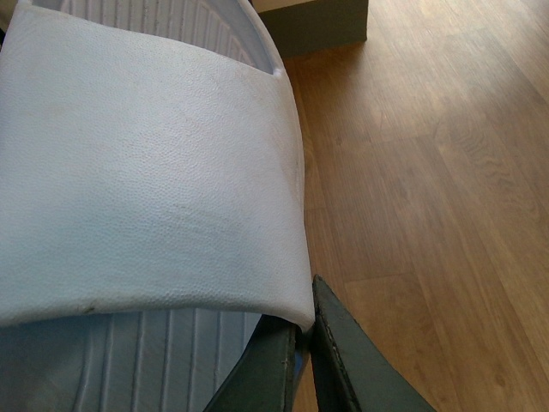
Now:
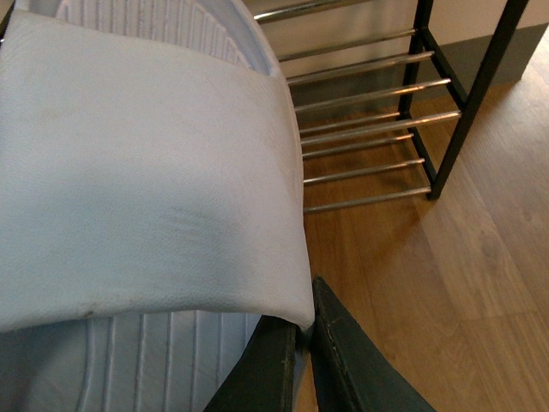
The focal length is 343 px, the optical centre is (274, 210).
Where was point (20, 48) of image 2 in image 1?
moved
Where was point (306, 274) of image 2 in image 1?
on the gripper
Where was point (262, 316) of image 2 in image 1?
on the gripper
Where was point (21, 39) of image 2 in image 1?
moved
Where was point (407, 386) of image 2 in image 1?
on the gripper
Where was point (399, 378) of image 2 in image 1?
on the gripper
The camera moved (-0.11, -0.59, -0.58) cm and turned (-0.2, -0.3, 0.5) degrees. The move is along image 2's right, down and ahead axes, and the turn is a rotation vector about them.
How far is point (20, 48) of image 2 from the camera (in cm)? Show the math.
In image 1: it moved, so can't triangulate
Depth by eye ≈ 7.8 cm
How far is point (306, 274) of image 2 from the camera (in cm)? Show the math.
In image 1: it moves with the camera, so can't triangulate
Depth by eye ≈ 8.5 cm
